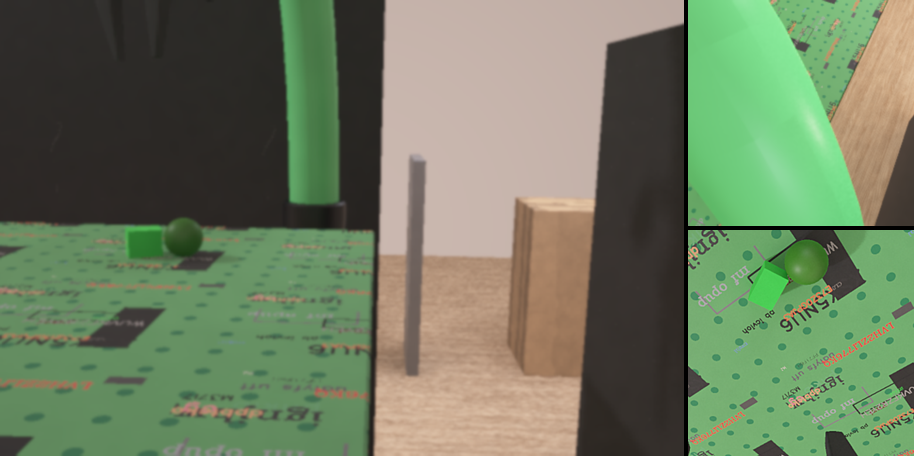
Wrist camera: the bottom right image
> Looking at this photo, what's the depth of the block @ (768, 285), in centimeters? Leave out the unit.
25.0
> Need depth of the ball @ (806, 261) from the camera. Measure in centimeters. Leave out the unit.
23.1
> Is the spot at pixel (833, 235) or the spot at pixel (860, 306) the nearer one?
spot at pixel (833, 235)
